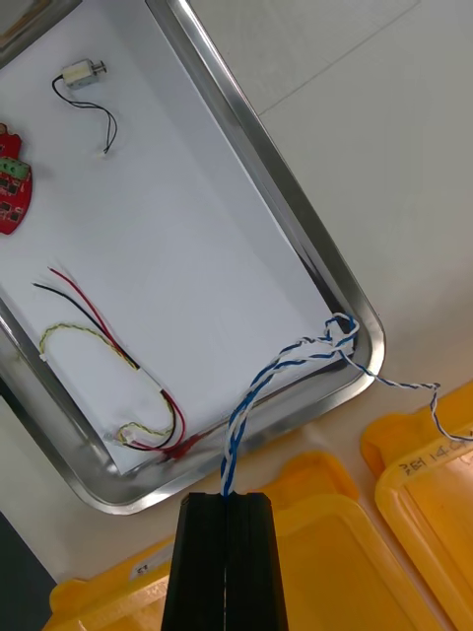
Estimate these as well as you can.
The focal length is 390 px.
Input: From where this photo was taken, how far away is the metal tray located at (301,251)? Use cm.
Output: 26.9
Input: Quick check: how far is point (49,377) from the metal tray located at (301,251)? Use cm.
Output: 21.7
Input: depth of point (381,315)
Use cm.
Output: 28.0
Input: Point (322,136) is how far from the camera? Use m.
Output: 0.261
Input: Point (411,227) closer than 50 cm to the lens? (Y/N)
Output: Y
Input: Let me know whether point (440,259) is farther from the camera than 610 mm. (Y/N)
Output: N
